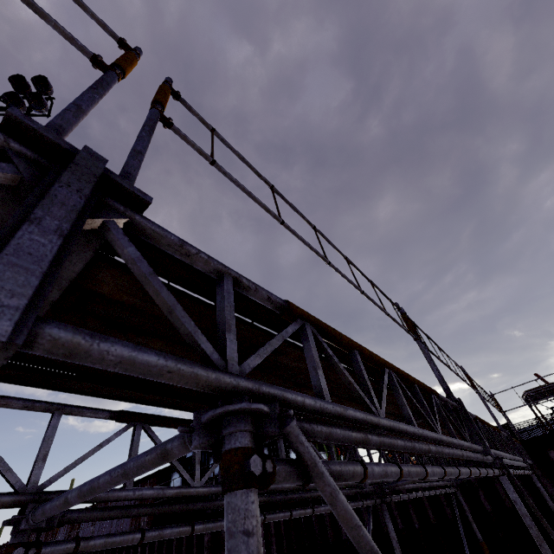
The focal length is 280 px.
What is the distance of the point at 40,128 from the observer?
2.18 ft

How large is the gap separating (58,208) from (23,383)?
1474mm

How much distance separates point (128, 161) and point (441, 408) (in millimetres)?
2939

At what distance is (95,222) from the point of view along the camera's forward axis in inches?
28.0

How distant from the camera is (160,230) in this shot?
2.80 feet

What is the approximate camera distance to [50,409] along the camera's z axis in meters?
1.58

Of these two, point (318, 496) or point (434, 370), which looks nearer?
point (318, 496)

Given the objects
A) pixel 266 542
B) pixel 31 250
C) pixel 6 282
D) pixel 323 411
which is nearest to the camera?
pixel 6 282

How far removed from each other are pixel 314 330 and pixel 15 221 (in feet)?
3.69

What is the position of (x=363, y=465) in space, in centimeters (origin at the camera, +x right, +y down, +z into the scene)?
(32, 70, 102)

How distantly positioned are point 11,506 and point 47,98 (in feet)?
42.0

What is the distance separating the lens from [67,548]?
1379 mm

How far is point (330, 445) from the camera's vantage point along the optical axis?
3.44 metres

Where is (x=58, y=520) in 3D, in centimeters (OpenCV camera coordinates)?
(-111, 123, 140)

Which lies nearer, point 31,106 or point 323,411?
point 323,411

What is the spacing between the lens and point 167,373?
611 millimetres

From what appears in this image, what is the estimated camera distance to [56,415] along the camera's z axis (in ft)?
5.21

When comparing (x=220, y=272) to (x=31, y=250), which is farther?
(x=220, y=272)

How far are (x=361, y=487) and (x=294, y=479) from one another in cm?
355

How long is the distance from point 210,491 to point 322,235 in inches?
90.7

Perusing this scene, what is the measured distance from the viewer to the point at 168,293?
0.75 meters

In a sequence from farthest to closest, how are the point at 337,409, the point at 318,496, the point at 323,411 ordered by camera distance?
the point at 318,496
the point at 337,409
the point at 323,411

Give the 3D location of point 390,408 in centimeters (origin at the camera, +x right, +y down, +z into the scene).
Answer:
(124, 143, 303)
